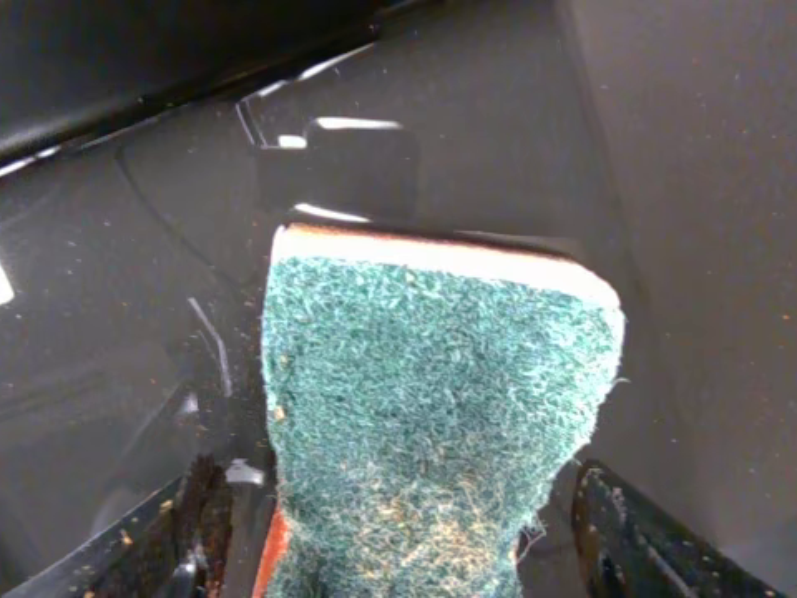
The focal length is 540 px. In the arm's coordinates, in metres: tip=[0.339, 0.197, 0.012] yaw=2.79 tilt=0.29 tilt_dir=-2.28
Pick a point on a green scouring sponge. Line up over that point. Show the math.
Green scouring sponge: at (442, 343)
Going straight down, the gripper lands at: (396, 491)
Gap right in the image ≈ 0.006 m
Gap up in the image ≈ 0.030 m
Image right, in the arm's axes = (cos(yaw), sin(yaw)) = (cos(2.79), sin(2.79)) = (-0.939, 0.344)
Image up, in the arm's axes = (-sin(yaw), cos(yaw)) = (-0.344, -0.939)
Move = gap right × image right + gap up × image up = 0.006 × (-0.939, 0.344) + 0.030 × (-0.344, -0.939) = (-0.016, -0.026) m
New position = tip + move = (0.339, 0.197) + (-0.016, -0.026) = (0.323, 0.171) m
Distance to move = √((-0.016)² + (-0.026)²) = 0.031 m
Lined up before the move (within 0.02 m)? 0.031 ≥ 0.02, so no
